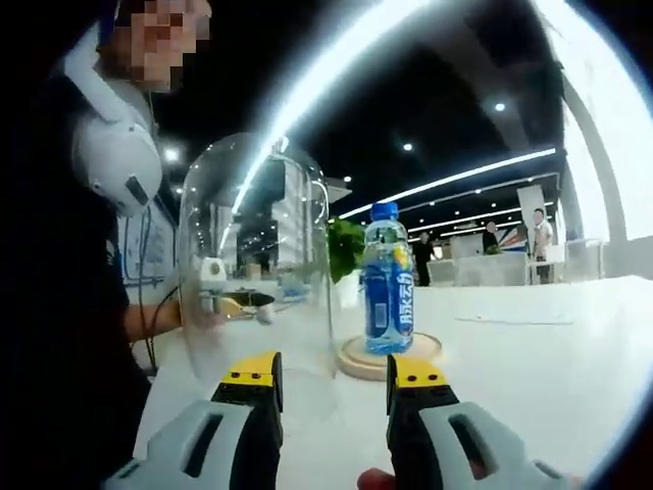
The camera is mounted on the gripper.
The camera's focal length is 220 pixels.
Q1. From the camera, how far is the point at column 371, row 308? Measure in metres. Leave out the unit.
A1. 0.28

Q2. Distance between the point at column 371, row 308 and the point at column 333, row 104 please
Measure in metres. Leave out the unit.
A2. 2.67

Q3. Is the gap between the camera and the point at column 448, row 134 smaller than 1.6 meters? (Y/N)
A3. N

